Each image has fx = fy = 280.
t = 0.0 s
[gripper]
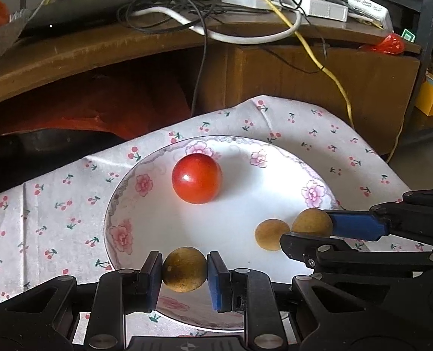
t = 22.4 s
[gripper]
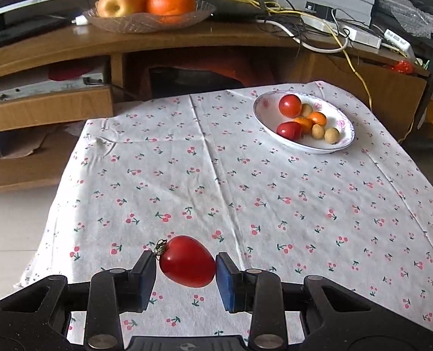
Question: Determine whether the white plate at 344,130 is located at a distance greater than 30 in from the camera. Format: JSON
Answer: {"value": false}

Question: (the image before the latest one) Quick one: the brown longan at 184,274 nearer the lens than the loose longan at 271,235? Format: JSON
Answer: {"value": true}

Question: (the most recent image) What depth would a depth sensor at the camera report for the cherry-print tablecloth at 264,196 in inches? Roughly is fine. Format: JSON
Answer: {"value_in": 14}

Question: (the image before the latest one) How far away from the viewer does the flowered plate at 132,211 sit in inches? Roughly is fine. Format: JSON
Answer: {"value_in": 9}

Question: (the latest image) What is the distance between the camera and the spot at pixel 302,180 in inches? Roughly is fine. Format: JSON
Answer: {"value_in": 16}

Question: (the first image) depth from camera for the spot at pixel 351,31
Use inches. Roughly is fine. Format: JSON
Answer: {"value_in": 14}

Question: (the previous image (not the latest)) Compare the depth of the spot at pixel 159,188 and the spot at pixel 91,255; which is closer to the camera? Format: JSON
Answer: {"value": "spot at pixel 91,255"}

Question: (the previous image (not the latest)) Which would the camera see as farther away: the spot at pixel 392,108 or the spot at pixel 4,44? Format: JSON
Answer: {"value": "spot at pixel 392,108"}

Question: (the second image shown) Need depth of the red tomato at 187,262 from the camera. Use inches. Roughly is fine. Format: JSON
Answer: {"value_in": 5}

